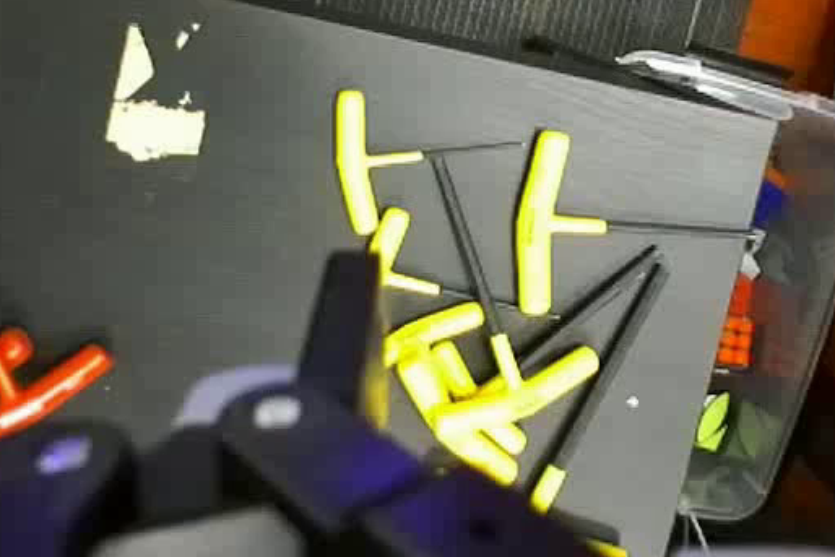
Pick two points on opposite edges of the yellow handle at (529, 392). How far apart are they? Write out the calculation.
Physical size ≈ 10.2 cm
Endpoints: (437, 433), (598, 362)
Size in pixels = √((598 - 437)² + (433 - 362)²) = 176 px
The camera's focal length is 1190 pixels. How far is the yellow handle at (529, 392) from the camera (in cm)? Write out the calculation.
Depth = focal length · physical size / size in pixels = 1190 · 10.2 / 176 = 69.0 cm
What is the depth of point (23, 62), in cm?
64.3
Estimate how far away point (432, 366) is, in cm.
67.0
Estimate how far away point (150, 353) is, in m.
0.68
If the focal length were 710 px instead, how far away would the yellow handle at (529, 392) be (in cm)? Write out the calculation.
Depth = focal length · physical size / size in pixels = 710 · 10.2 / 176 = 41.1 cm
